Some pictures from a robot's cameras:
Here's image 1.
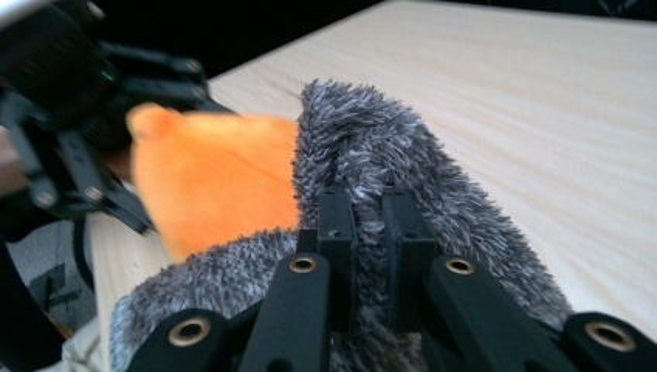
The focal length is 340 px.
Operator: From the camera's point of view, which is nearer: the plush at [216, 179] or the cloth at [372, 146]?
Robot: the cloth
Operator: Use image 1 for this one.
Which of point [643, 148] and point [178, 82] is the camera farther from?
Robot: point [643, 148]
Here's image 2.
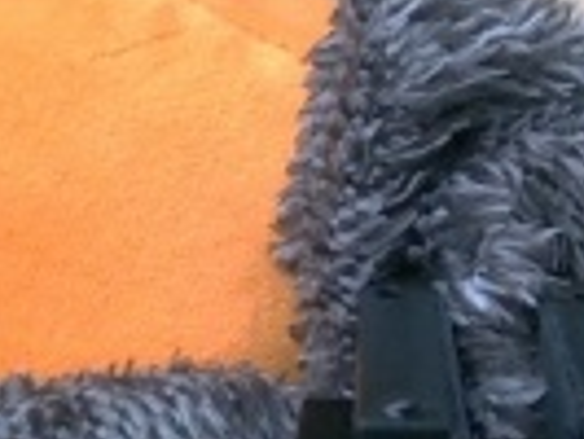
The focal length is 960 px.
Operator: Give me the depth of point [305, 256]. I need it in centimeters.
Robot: approximately 9.9 cm
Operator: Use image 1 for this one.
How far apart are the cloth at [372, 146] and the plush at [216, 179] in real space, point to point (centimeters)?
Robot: approximately 6.5 cm
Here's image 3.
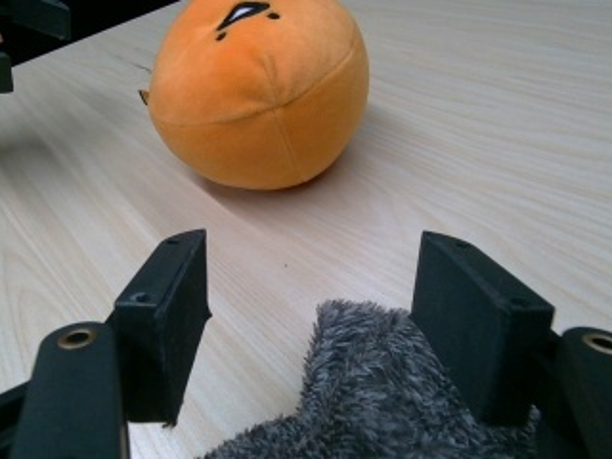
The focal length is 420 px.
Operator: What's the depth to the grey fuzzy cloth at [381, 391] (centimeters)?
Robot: approximately 13.0 cm
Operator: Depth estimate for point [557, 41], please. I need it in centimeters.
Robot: approximately 36.1 cm
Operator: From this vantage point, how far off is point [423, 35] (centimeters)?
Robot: approximately 40.3 cm
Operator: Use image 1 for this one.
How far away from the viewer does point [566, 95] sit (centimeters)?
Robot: approximately 31.0 cm
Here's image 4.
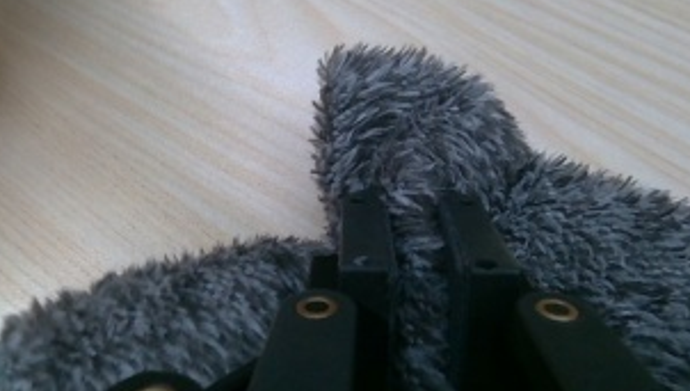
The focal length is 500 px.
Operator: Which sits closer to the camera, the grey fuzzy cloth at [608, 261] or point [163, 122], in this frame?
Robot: the grey fuzzy cloth at [608, 261]
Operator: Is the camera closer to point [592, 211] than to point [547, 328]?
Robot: no
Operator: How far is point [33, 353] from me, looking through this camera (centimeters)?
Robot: approximately 7.9 cm
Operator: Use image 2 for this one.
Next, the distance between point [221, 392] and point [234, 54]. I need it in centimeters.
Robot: approximately 4.7 cm
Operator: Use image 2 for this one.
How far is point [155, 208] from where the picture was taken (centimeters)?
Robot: approximately 12.1 cm
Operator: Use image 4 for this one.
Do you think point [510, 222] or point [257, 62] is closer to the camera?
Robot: point [510, 222]
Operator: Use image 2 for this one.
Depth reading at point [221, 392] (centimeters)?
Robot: approximately 9.8 cm
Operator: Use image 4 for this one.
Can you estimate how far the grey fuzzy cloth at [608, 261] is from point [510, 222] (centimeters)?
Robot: approximately 1.9 cm
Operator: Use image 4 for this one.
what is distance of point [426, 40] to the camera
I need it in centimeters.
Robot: approximately 14.6 cm
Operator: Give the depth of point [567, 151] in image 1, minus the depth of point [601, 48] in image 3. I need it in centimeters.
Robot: -8.6 cm
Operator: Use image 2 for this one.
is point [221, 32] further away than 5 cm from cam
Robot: yes
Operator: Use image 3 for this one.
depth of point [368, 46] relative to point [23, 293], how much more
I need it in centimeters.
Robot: approximately 18.1 cm
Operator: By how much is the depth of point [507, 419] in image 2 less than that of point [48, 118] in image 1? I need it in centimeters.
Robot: 10.0 cm
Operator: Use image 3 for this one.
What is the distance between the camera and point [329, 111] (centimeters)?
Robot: approximately 20.6 cm
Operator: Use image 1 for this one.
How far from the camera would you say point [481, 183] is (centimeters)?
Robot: approximately 25.1 cm
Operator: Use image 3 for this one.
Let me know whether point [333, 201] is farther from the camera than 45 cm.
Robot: no
